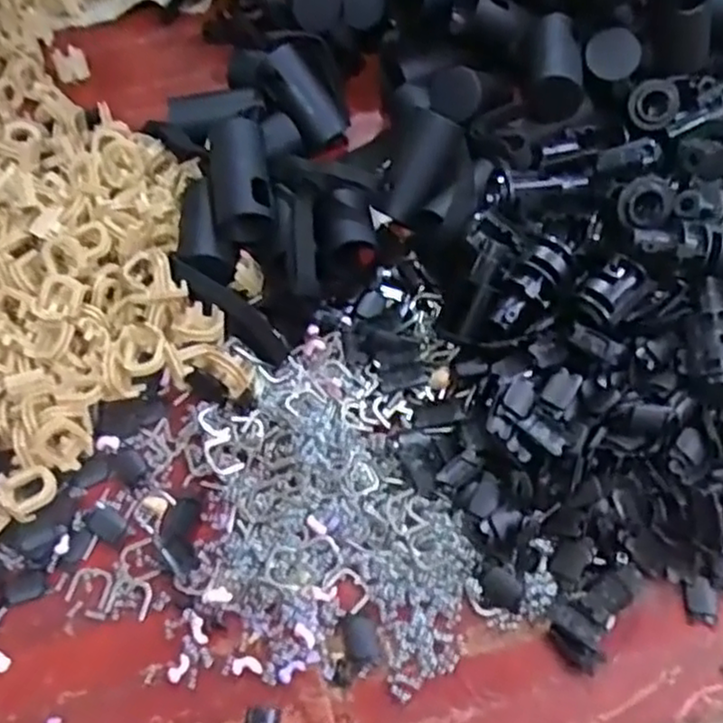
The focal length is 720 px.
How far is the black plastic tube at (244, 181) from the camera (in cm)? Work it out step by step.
Opposite edges: (234, 117), (246, 245)
Real size ~ 7.2 cm
Size in pixels = sqrt((246 - 234)**2 + (245 - 117)**2) = 129 px
Depth = focal length * real size / size in pixels = 720 * 7.2 / 129 = 40.2 cm
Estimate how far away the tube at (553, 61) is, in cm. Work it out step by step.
Opposite edges: (552, 12), (552, 123)
Real size ~ 6.3 cm
Size in pixels = 123 - 12 = 111 px
Depth = focal length * real size / size in pixels = 720 * 6.3 / 111 = 40.9 cm
